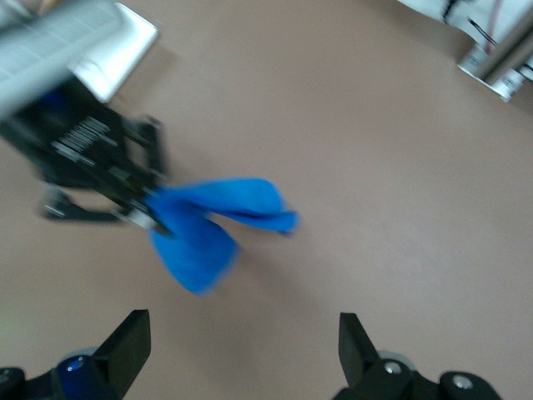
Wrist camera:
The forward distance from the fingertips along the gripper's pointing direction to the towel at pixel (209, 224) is 223 mm.
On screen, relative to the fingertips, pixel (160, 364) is lower.
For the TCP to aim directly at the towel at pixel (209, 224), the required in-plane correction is 57 mm to the left and 6 mm up.
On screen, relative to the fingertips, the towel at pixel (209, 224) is higher.
